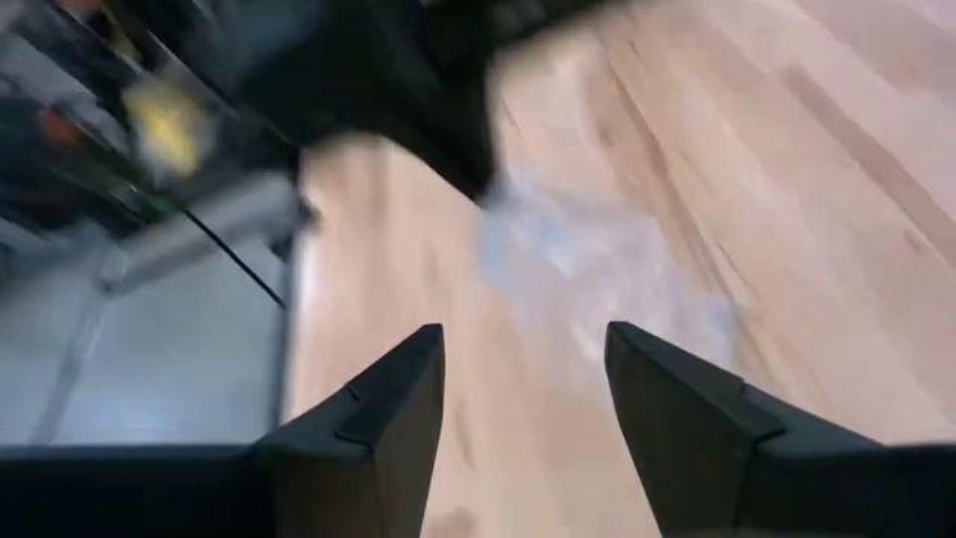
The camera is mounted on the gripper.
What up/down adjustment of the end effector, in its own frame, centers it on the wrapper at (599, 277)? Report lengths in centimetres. down: 5.8
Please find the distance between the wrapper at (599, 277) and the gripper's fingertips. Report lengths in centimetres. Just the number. 21.1
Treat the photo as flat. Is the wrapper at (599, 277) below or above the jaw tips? above
